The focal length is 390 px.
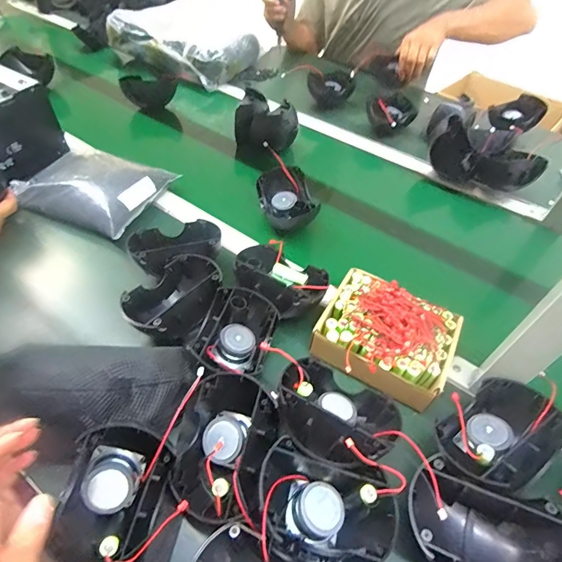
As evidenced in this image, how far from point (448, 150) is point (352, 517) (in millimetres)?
701

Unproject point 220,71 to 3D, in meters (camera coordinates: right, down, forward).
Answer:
(-0.164, -0.564, 1.042)

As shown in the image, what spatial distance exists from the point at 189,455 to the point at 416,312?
0.32 metres

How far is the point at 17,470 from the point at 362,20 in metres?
1.30

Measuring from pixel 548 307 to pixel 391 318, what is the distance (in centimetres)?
16.4

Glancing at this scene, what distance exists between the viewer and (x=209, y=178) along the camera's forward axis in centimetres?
109.0

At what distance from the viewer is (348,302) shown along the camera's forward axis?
526mm

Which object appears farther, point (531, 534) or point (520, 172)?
point (520, 172)

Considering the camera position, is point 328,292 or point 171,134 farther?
point 171,134

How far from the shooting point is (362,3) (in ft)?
3.59

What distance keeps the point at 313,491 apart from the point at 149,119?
98.6 centimetres

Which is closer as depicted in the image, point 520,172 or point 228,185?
point 520,172

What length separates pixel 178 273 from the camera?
0.56 meters

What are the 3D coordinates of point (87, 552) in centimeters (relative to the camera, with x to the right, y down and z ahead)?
(-18.1, 25.4, 35.8)

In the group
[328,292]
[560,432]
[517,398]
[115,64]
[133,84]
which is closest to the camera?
[560,432]

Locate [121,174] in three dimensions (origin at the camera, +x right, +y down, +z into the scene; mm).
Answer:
(-278, -185, 670)

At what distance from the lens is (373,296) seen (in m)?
0.52

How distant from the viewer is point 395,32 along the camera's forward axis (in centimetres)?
110.7

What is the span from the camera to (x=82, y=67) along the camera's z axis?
1.22m

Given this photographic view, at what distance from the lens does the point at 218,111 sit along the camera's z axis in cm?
113.3

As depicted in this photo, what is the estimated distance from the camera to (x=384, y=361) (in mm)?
469

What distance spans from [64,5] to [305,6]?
36.82 inches

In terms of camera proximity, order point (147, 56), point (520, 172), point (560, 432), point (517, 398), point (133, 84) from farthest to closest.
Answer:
1. point (147, 56)
2. point (133, 84)
3. point (520, 172)
4. point (517, 398)
5. point (560, 432)
